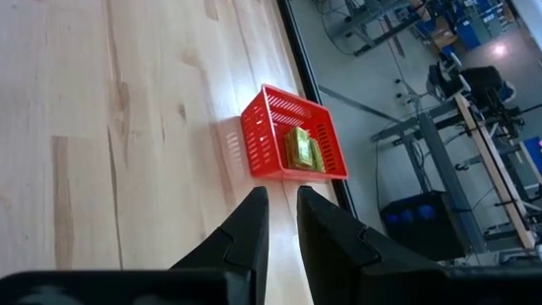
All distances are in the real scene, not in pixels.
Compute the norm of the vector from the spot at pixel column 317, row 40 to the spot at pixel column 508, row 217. 2.13 m
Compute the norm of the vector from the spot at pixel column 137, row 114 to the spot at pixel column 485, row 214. 2.98 m
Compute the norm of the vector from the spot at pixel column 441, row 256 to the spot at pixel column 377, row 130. 1.46 m
